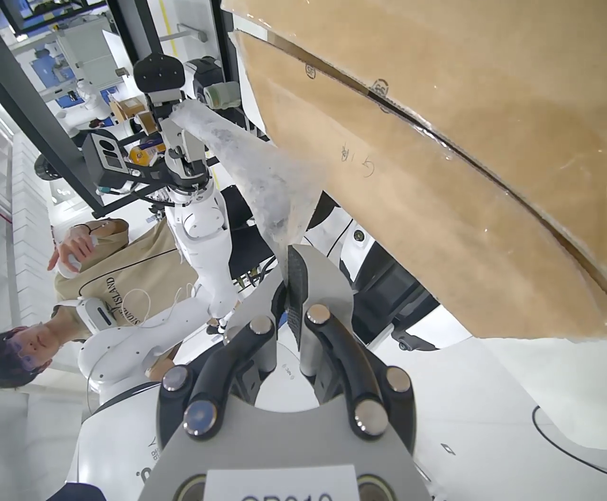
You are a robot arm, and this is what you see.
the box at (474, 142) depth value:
98 mm.
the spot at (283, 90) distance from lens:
185 mm.
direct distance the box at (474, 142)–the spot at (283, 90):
154 mm.
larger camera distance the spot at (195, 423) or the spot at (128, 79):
The spot at (128, 79).
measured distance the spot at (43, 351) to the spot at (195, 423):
990 mm.
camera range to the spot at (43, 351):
662 mm.
